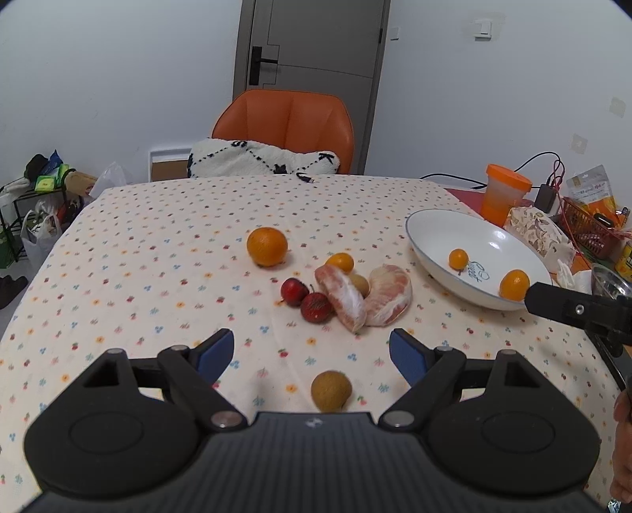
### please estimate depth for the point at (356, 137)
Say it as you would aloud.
One hundred seventy-eight centimetres

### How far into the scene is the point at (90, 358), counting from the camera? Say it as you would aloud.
Seventeen centimetres

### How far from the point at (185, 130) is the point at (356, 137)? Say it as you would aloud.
One hundred seven centimetres

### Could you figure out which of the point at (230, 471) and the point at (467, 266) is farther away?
The point at (467, 266)

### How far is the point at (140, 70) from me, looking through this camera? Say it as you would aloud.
One hundred fourteen centimetres

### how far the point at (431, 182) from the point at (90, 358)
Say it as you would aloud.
Seventy centimetres

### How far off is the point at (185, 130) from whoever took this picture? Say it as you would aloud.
One hundred forty-three centimetres

